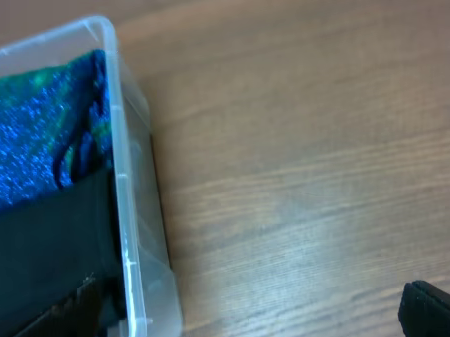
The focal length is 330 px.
[request] What's the straight-line gap from fingertip to the black garment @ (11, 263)? I need it in millimetres. Digits only.
[reply] 271
